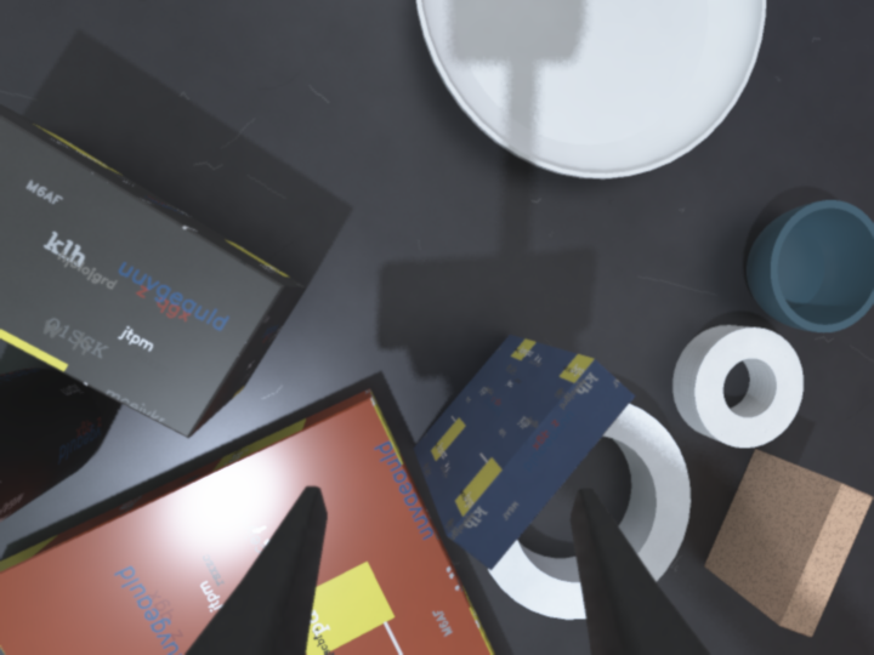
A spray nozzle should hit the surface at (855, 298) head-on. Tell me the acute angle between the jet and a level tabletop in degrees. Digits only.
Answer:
5
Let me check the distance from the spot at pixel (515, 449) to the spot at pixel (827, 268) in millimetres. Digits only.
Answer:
240
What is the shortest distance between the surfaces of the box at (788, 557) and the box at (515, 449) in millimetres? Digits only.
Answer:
143
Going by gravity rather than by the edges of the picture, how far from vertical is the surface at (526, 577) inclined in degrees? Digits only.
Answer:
90
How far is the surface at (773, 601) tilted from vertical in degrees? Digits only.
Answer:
0
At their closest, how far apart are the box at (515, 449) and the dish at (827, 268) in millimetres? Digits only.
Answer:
121
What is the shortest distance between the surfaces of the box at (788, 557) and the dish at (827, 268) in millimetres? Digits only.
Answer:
70
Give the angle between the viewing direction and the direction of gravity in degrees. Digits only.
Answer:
10
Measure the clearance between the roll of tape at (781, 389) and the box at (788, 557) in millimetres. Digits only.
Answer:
13
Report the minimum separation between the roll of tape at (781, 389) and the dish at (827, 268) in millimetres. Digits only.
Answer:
7
